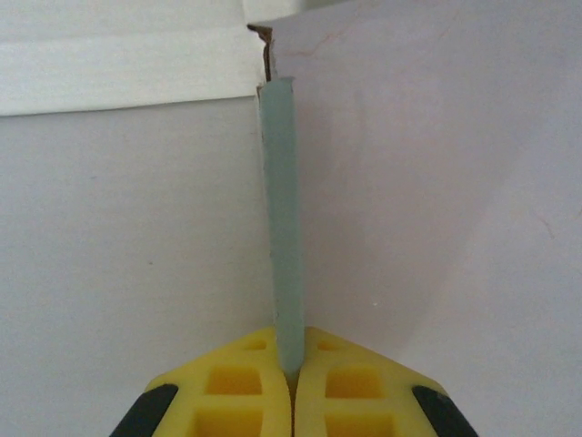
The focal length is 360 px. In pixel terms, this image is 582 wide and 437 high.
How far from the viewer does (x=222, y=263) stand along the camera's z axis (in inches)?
3.80

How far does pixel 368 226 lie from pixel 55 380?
9.9 centimetres

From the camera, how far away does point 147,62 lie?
3.37 inches

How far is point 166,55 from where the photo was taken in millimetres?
85

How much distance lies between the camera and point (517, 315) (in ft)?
0.34

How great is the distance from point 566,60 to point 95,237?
0.423ft

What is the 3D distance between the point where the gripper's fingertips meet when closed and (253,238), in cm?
3.0

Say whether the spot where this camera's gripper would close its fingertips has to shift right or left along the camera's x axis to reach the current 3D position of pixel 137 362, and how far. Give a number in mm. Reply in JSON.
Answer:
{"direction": "left", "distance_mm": 45}

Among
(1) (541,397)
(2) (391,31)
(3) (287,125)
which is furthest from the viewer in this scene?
(1) (541,397)

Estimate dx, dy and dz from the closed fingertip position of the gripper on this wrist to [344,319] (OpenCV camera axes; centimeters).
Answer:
(1.4, -0.5, 0.8)

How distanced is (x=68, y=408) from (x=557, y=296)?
146 mm

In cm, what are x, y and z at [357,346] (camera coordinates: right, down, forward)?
(1.5, 2.9, 8.0)

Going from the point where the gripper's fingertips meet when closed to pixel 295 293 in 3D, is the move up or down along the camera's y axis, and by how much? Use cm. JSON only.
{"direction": "up", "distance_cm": 1.9}

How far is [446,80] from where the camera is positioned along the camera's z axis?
0.09 meters

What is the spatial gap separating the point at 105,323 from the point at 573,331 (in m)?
0.14

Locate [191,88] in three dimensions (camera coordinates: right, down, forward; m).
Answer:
(-0.024, -0.032, 0.087)

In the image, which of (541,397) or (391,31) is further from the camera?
(541,397)

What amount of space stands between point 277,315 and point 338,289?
0.113ft

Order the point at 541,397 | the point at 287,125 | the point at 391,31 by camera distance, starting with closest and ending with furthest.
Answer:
1. the point at 287,125
2. the point at 391,31
3. the point at 541,397

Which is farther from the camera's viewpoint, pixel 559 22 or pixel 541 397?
pixel 541 397

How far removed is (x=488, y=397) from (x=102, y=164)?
0.427 feet

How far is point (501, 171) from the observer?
0.310ft

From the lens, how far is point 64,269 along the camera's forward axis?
0.10m

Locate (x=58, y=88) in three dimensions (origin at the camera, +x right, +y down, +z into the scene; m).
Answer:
(-0.056, -0.031, 0.086)

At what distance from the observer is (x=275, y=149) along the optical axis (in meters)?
0.06

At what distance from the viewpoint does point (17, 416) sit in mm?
104
